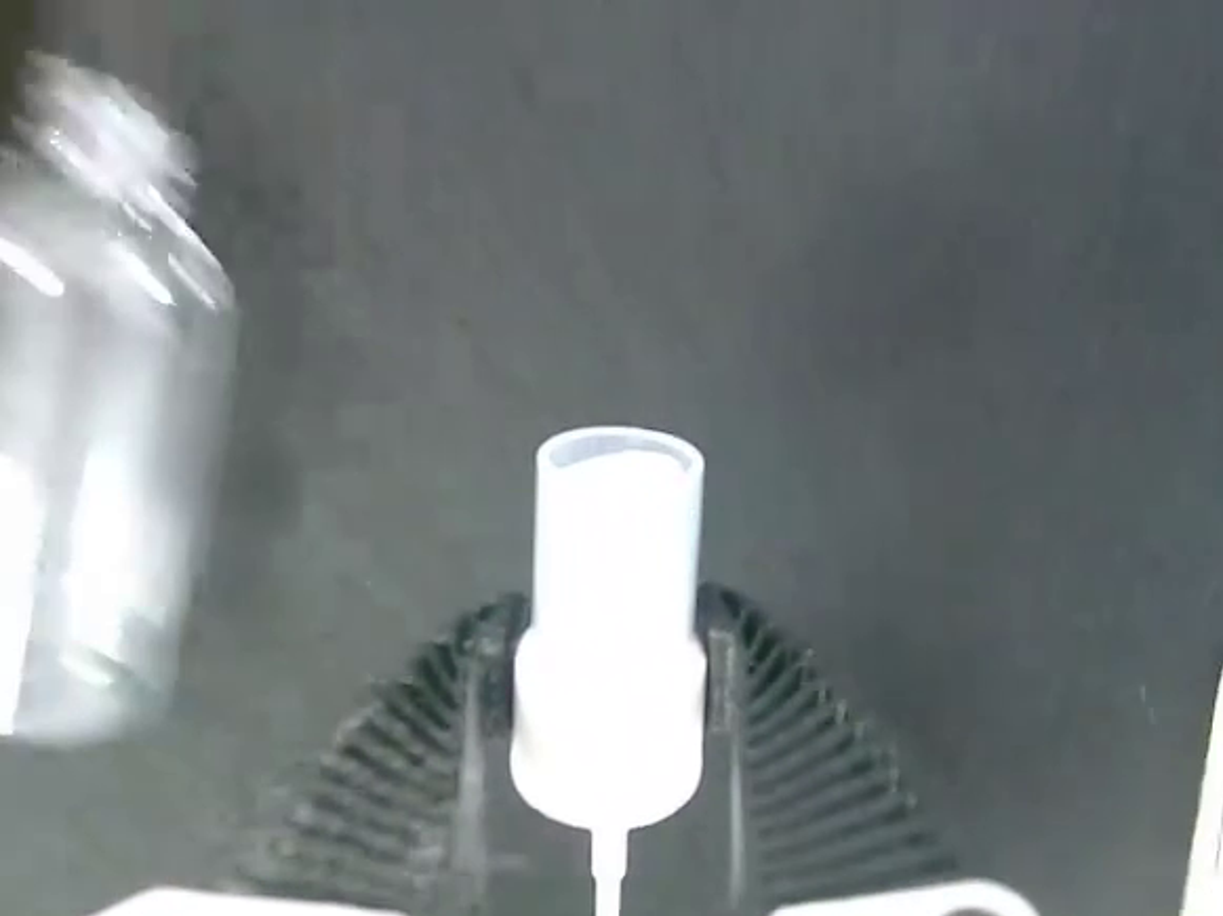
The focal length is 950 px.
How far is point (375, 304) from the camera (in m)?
0.195
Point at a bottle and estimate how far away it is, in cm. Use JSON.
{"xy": [114, 295], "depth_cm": 17.8}
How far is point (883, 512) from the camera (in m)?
0.216
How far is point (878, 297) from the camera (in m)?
0.205
